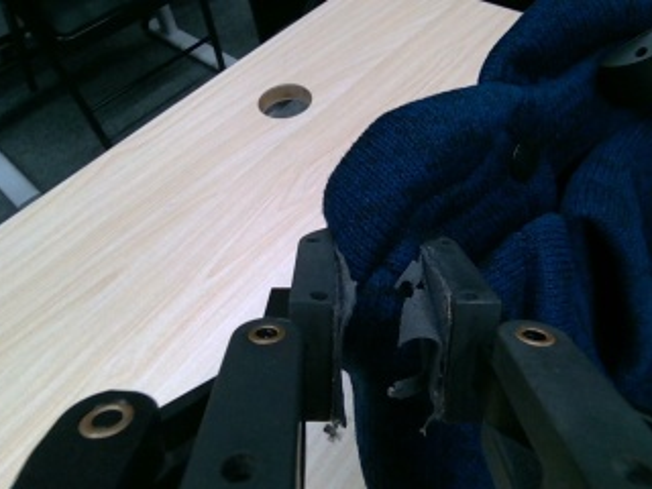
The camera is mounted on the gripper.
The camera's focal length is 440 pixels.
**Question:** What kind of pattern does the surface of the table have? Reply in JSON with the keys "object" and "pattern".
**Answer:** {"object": "table", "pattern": "wood grain"}

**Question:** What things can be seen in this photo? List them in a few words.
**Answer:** Table, blue knitted garment, black gripper, chair legs, floor

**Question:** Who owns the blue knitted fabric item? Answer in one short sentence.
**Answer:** I can't tell from the photo who owns it.

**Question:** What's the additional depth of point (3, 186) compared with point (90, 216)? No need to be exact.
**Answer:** Approximately 97cm.

